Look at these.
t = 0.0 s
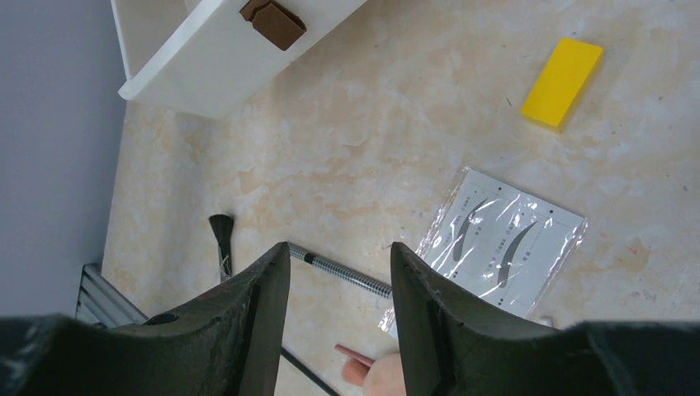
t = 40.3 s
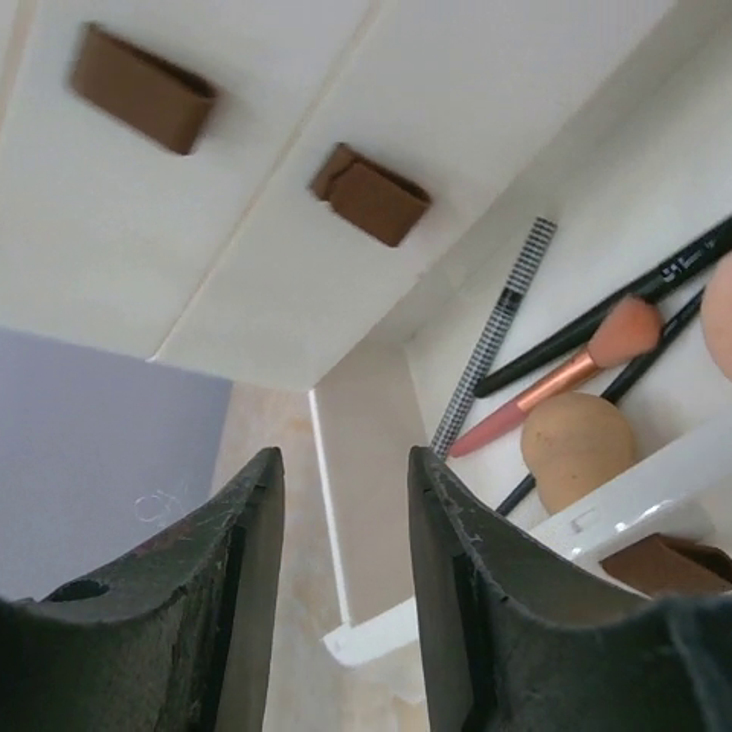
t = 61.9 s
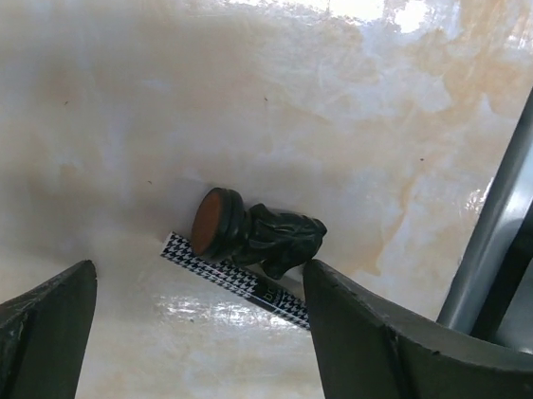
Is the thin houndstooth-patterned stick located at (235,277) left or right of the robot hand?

right

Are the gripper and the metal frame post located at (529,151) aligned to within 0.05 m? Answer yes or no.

No

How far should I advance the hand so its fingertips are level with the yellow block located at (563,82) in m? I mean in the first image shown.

0.111

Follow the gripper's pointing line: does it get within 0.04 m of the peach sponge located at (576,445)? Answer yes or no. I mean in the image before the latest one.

No

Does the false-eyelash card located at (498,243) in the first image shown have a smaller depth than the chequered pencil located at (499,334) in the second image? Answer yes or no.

Yes

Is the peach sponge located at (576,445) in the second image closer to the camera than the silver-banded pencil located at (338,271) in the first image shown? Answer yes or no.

Yes

